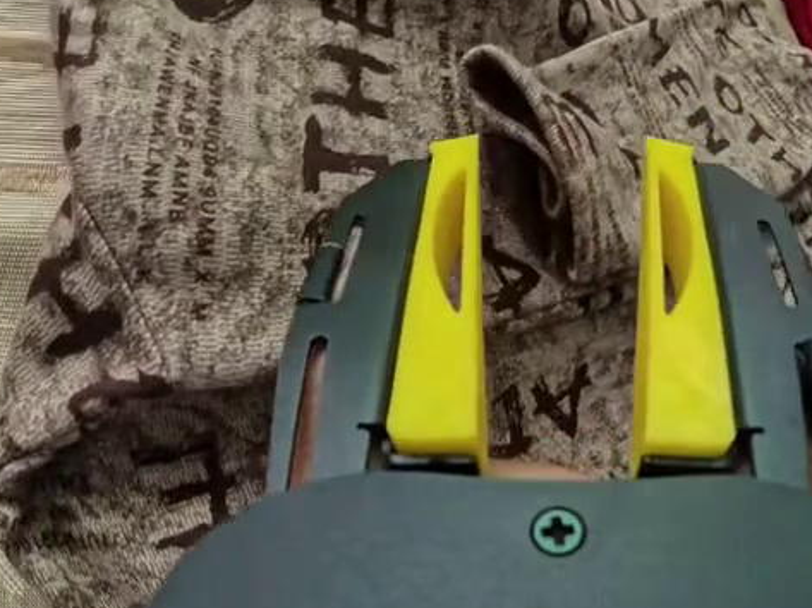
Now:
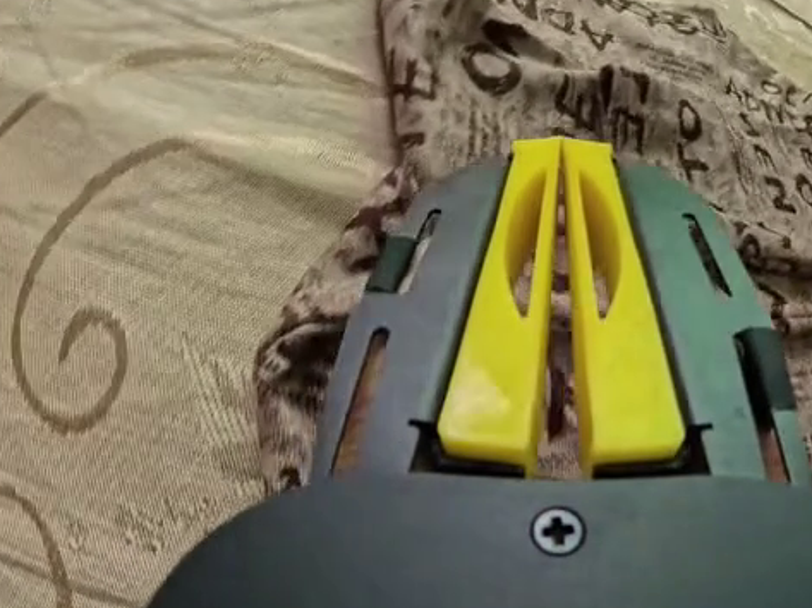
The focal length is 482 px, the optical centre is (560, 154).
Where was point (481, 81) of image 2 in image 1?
[196, 7]
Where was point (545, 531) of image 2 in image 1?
on the gripper
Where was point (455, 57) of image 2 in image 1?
out of view
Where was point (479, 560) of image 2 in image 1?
on the gripper
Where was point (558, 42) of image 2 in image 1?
out of view
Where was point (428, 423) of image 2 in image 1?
on the gripper
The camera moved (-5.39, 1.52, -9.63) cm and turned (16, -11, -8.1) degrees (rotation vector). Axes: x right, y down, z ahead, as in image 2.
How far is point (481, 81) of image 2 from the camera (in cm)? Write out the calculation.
In image 1: (196, 7)
Lens distortion: too large to triangulate
Depth ≈ 28.4 cm
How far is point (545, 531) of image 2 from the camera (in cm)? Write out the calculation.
In image 1: it moves with the camera, so can't triangulate
Depth ≈ 4.8 cm
